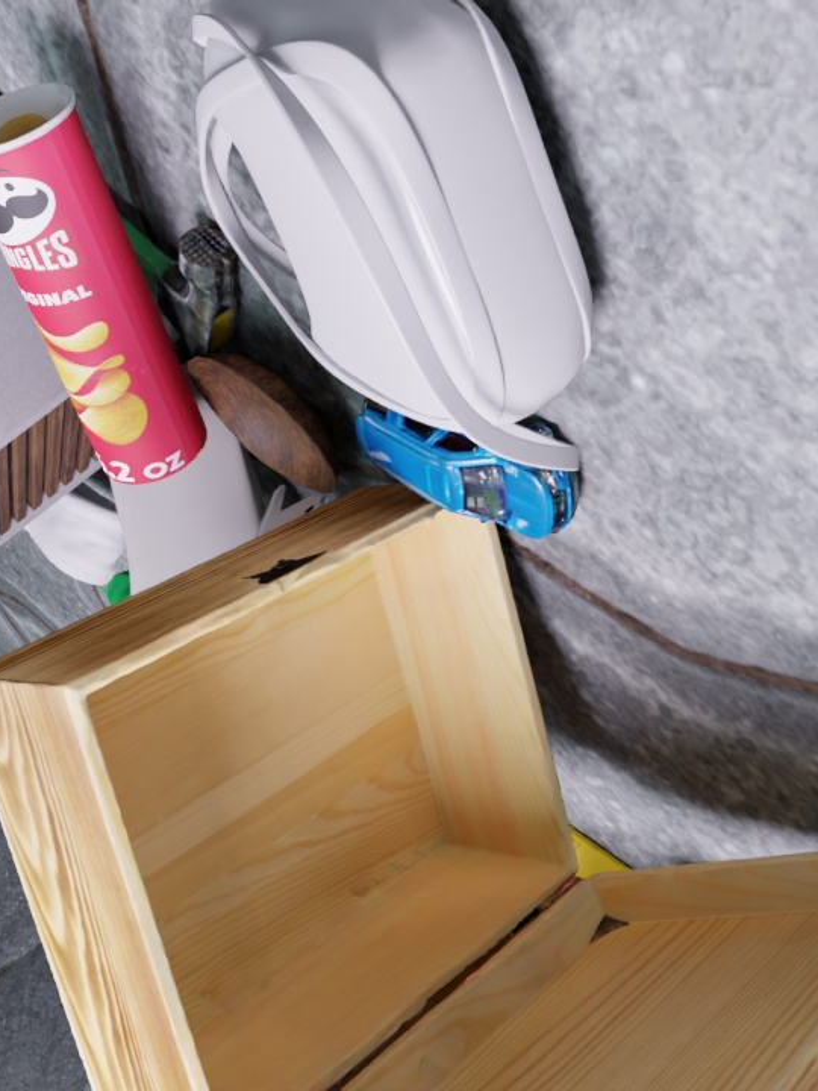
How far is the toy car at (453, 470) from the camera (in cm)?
66.1
